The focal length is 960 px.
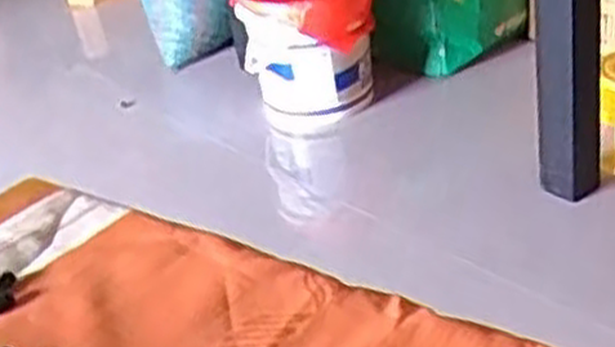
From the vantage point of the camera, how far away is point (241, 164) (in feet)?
6.541

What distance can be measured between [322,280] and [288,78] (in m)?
1.227

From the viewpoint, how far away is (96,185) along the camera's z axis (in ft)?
6.768

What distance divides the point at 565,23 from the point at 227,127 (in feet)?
2.714

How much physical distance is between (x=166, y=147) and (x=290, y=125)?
0.935ft

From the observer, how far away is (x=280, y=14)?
1.720m

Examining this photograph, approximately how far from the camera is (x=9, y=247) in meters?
0.740

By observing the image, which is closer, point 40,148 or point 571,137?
point 571,137

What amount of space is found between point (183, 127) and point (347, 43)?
0.437 m

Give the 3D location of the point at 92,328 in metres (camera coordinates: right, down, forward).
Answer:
(-0.140, 0.101, 0.638)

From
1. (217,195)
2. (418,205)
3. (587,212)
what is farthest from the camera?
(217,195)

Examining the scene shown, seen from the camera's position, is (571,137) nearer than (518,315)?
No

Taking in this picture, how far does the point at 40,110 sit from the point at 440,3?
920 millimetres

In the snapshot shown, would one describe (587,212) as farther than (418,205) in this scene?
No

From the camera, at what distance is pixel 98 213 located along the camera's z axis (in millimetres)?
767

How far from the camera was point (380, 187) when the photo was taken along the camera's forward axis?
1900 millimetres

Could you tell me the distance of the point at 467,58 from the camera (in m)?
1.962

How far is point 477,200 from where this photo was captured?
1.794m

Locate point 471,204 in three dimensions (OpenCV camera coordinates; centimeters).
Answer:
(31.1, 5.9, 180.2)

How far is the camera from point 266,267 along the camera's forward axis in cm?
66.9

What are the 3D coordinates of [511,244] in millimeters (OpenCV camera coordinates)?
(385, 134, 1786)

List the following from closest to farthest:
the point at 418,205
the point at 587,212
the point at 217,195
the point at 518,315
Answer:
the point at 518,315, the point at 587,212, the point at 418,205, the point at 217,195

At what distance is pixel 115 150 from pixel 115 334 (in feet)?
4.774
